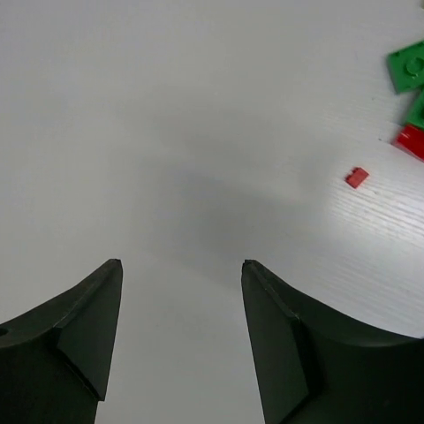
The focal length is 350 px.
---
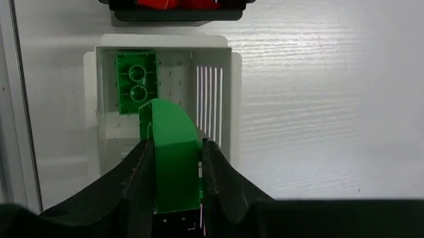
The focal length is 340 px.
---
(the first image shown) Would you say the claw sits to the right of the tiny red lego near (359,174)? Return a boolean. false
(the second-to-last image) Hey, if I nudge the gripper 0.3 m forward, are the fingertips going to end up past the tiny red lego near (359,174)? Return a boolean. true
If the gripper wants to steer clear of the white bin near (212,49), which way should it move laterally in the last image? left
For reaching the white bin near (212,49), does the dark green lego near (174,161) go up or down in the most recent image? up
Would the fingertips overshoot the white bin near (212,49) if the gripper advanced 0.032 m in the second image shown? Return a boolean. false
